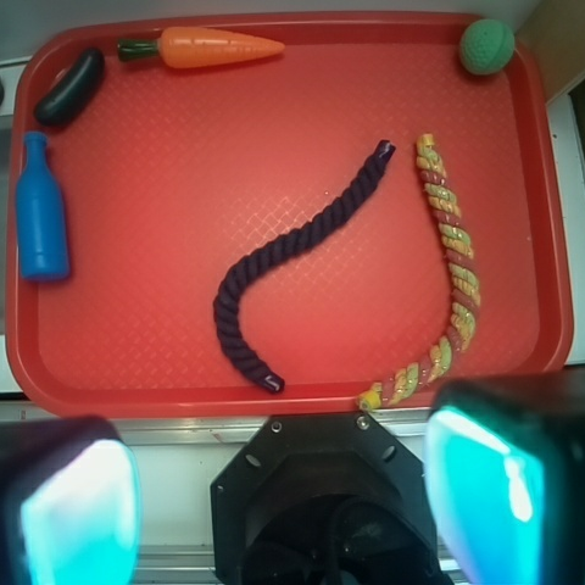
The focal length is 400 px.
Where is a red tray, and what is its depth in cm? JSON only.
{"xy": [159, 354], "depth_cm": 29.1}
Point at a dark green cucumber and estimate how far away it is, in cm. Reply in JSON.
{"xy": [71, 85], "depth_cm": 29.2}
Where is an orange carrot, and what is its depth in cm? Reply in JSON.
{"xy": [213, 49], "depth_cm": 29.9}
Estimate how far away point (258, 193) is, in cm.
30.3
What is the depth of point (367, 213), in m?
0.30
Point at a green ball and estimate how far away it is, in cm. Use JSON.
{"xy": [486, 46], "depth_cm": 29.0}
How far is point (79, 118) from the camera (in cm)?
30.6
